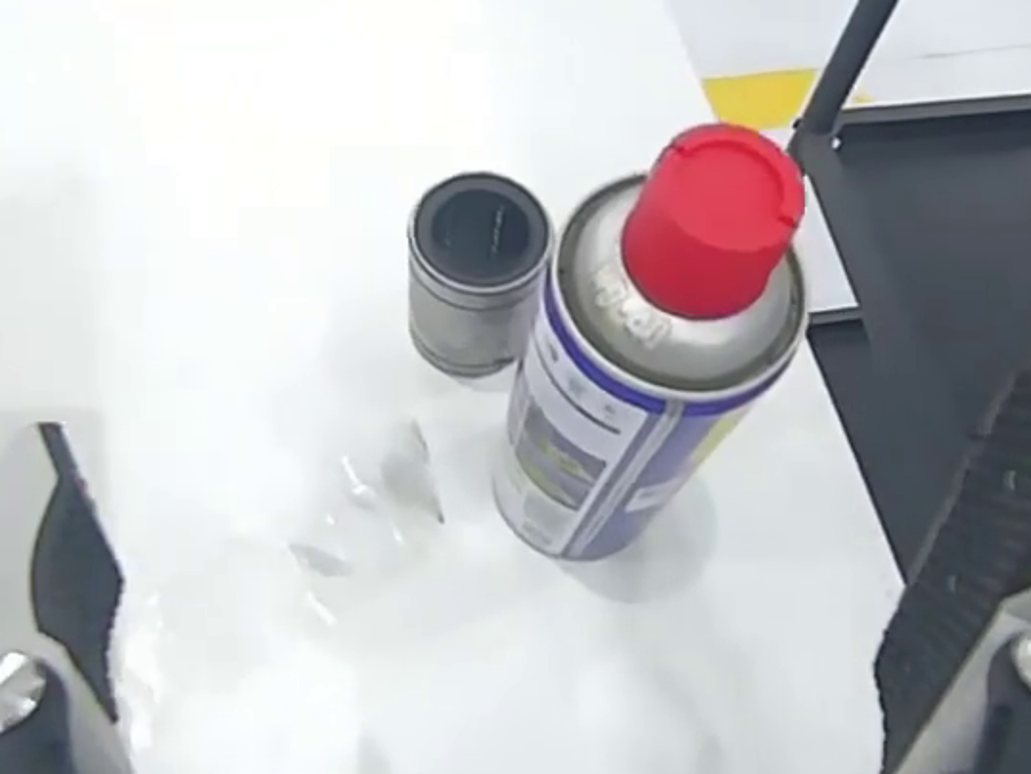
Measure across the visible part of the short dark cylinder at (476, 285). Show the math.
Actual span ≈ 8.0 cm
Endpoints: (471, 379), (483, 172)
Span in the image = sqrt((483 - 471)^2 + (379 - 172)^2) = 207 px
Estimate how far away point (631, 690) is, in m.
0.327
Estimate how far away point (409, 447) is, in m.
0.355
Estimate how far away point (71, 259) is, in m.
0.376
